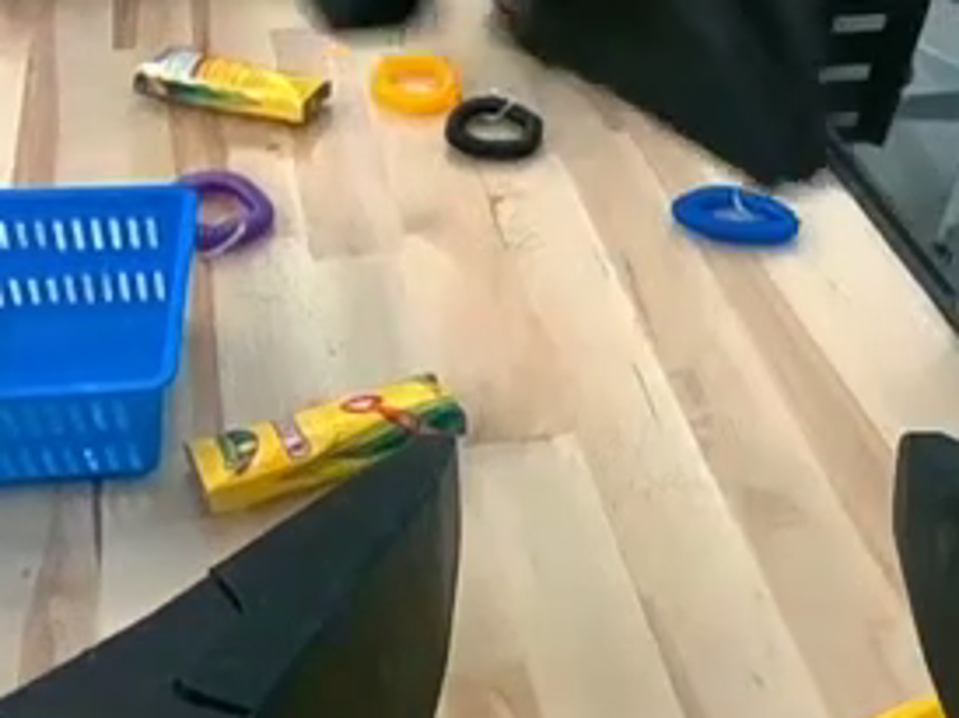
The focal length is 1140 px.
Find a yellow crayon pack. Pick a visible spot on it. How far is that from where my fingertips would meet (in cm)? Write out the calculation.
Where the fingertips would meet: at (689, 476), depth ~ 11.0 cm
Yellow crayon pack: at (267, 460), depth ~ 39.5 cm
Forward = object depth - fingertip depth = 39.5 - 11.0 = 28.5 cm
Right of the fingertips ~ -12.0 cm
Down from the fingertips ~ 4.5 cm
Total distance = sqrt(forward**2 + right**2 + down**2) = sqrt(28.5**2 + (-12.0)**2 + 4.5**2) = 31.2 cm
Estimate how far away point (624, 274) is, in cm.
52.1
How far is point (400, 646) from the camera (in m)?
0.082
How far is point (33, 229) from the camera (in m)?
0.445
